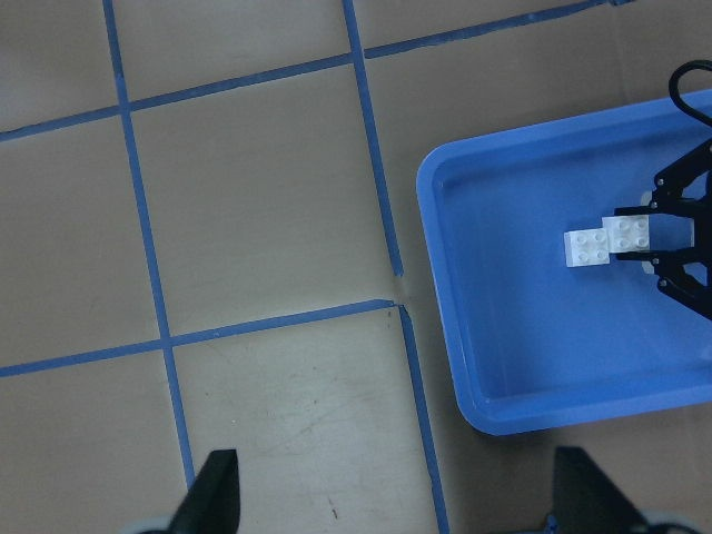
Input: In the real world, how wide is the block @ 586,245? Reply in plain English.
Output: To grasp the block @ 586,245, the gripper must open about 3.6cm.
Input: Distance of the block @ 586,245 from the lens? Reply in plain English.
Output: The photo places the block @ 586,245 at a depth of 46.4cm.
